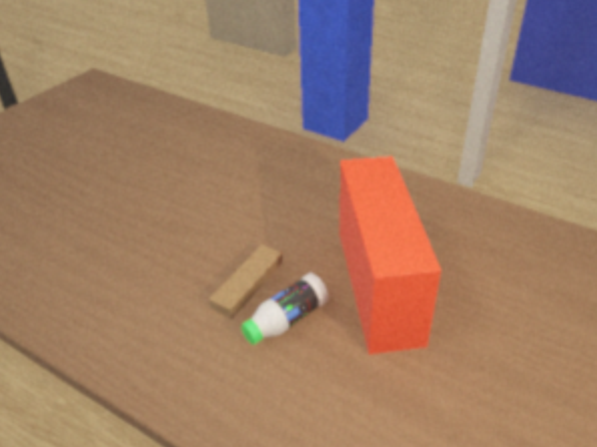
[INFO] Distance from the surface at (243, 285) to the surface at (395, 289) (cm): 24.1
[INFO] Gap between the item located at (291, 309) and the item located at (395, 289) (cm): 4.1
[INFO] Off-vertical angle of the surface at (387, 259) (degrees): 90
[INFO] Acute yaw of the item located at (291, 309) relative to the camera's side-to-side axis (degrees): 40
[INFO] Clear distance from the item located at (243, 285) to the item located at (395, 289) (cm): 9.6
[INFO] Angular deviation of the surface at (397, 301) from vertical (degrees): 0
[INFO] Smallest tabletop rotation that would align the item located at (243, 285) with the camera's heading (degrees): 34
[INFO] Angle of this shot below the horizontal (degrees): 41
